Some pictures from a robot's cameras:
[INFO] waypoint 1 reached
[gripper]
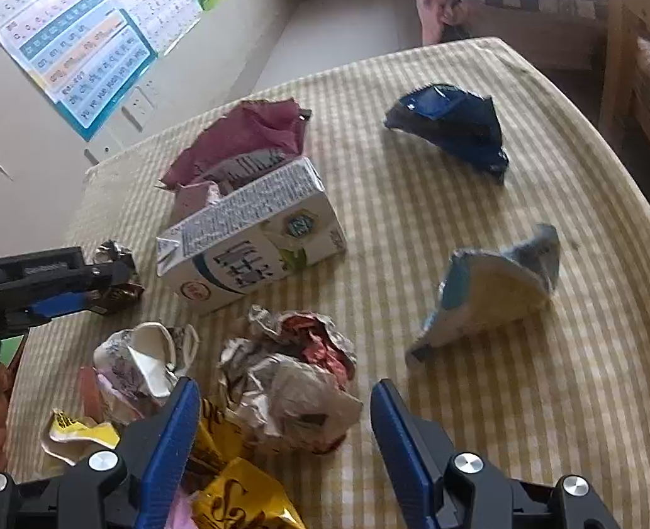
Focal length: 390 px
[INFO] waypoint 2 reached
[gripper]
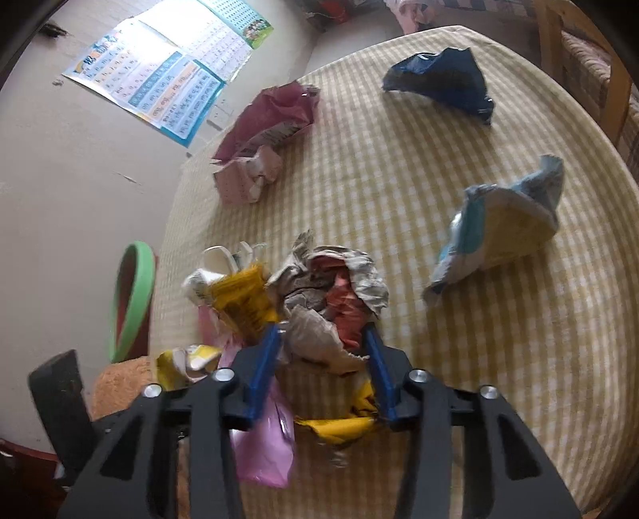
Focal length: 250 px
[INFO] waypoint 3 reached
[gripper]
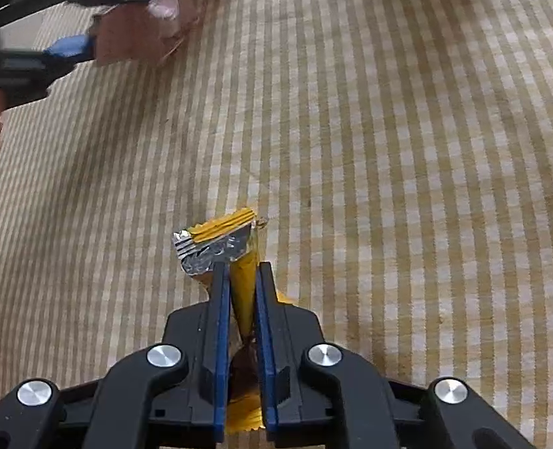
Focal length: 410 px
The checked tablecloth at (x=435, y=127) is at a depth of 0.162 m.
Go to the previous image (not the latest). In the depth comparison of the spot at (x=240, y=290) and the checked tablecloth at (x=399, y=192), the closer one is the spot at (x=240, y=290).
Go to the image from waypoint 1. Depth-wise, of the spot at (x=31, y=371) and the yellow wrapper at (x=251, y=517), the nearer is the yellow wrapper at (x=251, y=517).
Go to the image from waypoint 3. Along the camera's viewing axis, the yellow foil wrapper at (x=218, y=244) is 0.131 m out.
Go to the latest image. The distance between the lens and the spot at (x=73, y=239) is 0.246 m.
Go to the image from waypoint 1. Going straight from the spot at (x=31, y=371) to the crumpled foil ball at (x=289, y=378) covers 0.300 m.
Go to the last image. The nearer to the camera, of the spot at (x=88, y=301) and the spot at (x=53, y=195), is the spot at (x=88, y=301).
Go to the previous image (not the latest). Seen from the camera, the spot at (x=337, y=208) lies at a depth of 0.178 m.
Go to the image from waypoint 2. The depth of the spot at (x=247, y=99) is 0.879 m.
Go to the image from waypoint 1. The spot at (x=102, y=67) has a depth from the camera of 0.754 m.
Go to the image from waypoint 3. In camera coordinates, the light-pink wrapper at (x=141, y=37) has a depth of 0.244 m.
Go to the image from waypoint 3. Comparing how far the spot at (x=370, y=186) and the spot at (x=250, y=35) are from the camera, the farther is the spot at (x=250, y=35).
